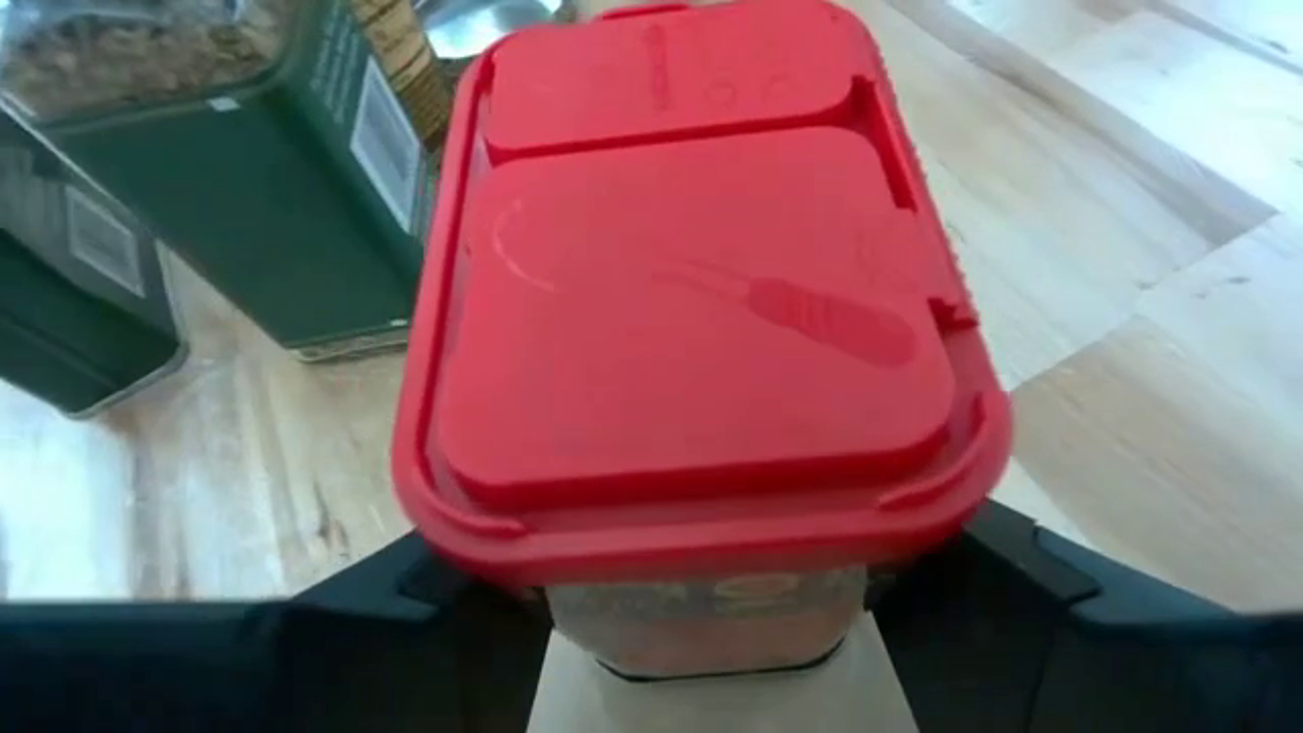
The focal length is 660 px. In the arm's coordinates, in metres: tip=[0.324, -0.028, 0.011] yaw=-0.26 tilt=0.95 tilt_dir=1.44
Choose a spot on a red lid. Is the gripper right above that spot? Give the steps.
Red lid: at (693, 316)
Where the gripper would land: (712, 476)
Gap right in the picture ≈ 0.004 m
Gap up in the picture ≈ -0.009 m (as if seen from straight overhead; perspective puts the point's pixel above the landing spot)
Picture right, in the arm's axes = (cos(yaw), sin(yaw)) = (cos(-0.26), sin(-0.26)) = (0.966, -0.257)
Picture up, in the arm's axes = (-sin(yaw), cos(yaw)) = (0.257, 0.966)
Move = gap right × picture right + gap up × picture up = 0.004 × (0.966, -0.257) + (-0.009) × (0.257, 0.966) = (0.002, -0.010) m
New position = tip + move = (0.324, -0.028) + (0.002, -0.010) = (0.326, -0.038) m
Distance to move = √(0.002² + (-0.010)²) = 0.010 m
Lined up (within 0.02 m)? 0.010 < 0.02, so yes
